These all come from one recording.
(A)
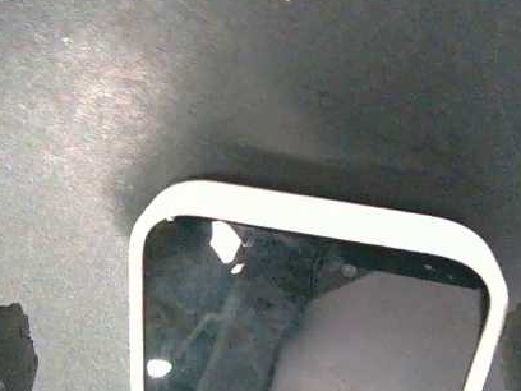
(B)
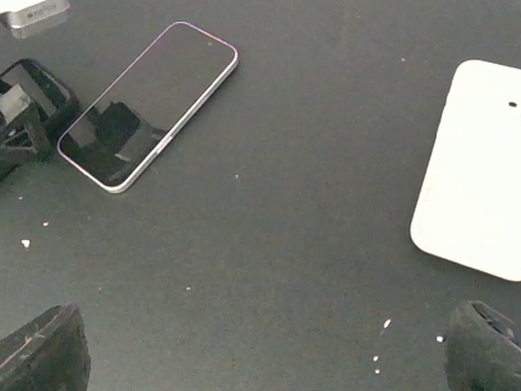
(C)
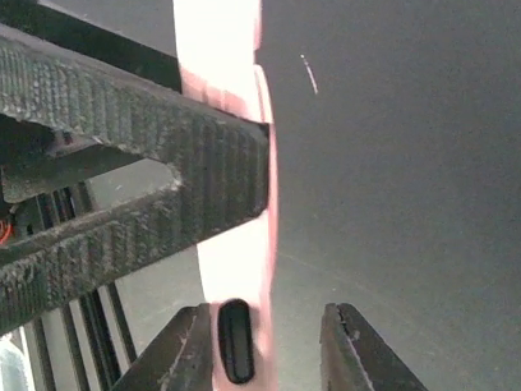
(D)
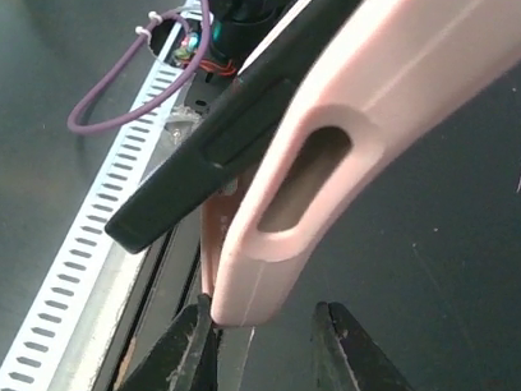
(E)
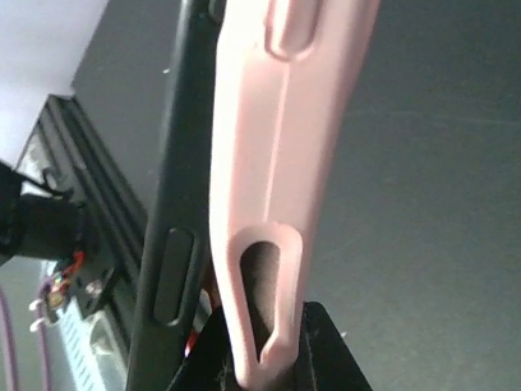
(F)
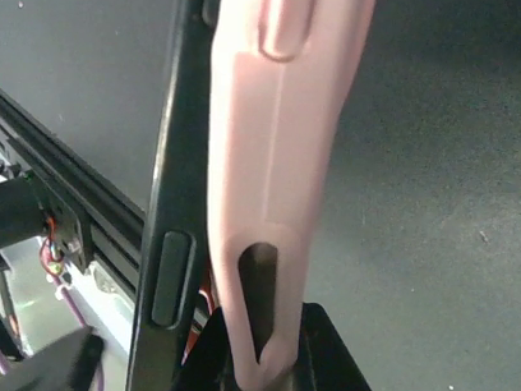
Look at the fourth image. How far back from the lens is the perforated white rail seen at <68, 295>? That's 40 cm.
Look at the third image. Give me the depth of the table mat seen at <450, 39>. It's roughly 37 cm from the lens.
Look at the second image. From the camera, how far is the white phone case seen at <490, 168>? The depth is 33 cm.
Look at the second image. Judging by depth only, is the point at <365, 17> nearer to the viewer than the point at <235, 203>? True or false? false
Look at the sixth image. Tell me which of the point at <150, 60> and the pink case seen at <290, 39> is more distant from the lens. My answer is the point at <150, 60>.
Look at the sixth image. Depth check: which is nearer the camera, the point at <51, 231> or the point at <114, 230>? The point at <114, 230> is nearer the lens.
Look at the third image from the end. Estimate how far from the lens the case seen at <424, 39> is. 5 cm or so.
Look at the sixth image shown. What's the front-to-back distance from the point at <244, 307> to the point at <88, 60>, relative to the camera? The gap is 28 cm.
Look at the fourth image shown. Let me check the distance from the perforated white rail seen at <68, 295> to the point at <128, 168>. Roughly 12 cm.
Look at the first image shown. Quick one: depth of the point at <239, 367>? 12 cm from the camera.
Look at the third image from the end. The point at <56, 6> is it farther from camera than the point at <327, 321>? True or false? true
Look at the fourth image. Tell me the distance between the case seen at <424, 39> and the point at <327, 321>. Just about 5 cm.
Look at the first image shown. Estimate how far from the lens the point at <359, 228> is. 10 cm from the camera.
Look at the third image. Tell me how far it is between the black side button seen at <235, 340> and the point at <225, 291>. About 1 cm, straight-line.
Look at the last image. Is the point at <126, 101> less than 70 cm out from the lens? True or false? true
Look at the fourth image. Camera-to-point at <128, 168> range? 46 cm or so.
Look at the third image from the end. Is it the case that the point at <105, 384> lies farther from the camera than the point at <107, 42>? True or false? false
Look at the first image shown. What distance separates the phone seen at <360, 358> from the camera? Maybe 11 cm.
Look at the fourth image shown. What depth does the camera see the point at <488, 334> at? Roughly 41 cm.
